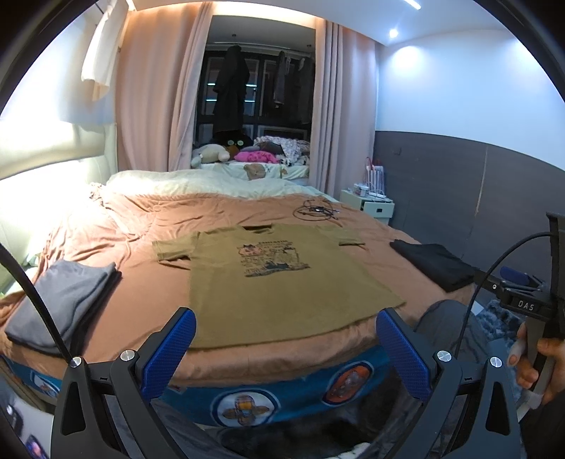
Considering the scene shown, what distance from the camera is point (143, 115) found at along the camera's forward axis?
1.279m

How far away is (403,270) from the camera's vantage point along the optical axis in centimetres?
65.4

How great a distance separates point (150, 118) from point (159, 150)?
1.013 feet

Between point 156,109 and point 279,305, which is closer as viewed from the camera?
point 279,305

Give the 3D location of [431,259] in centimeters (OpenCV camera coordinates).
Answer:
(56.7, 5.9, 69.3)

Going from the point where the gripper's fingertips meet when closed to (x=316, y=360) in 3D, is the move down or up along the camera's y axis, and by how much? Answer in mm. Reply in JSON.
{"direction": "down", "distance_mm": 191}

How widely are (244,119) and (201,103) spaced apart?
0.615 meters

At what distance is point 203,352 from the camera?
1.087 feet

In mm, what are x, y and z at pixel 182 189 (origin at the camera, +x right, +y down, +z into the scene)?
(-594, -321, 1146)

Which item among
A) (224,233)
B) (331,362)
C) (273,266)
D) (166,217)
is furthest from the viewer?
(166,217)

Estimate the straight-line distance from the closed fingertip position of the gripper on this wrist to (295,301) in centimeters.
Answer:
37.3

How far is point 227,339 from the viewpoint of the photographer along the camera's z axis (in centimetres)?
36.4

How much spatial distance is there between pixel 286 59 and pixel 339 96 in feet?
2.590

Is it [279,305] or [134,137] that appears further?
[134,137]

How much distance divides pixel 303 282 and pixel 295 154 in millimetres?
1754

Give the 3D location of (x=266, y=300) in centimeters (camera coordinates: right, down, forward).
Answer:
(-4.0, 13.1, 48.6)

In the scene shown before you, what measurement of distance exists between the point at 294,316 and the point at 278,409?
0.260 metres

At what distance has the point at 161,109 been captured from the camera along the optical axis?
1.298m

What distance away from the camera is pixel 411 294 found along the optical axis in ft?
1.732

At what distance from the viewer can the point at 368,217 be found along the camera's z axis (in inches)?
47.40

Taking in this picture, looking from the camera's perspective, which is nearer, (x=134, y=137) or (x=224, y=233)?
(x=224, y=233)

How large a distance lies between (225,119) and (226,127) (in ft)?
0.317

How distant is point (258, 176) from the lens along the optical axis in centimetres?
191.3

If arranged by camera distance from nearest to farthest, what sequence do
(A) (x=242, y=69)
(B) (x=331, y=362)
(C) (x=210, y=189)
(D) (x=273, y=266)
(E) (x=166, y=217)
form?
(B) (x=331, y=362) < (D) (x=273, y=266) < (E) (x=166, y=217) < (C) (x=210, y=189) < (A) (x=242, y=69)

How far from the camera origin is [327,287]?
1.800 feet

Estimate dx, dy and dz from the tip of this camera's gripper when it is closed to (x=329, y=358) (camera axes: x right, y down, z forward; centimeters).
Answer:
(9.2, 19.3, 25.2)

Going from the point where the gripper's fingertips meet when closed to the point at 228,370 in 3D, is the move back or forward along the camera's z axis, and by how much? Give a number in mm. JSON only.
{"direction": "forward", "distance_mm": 194}
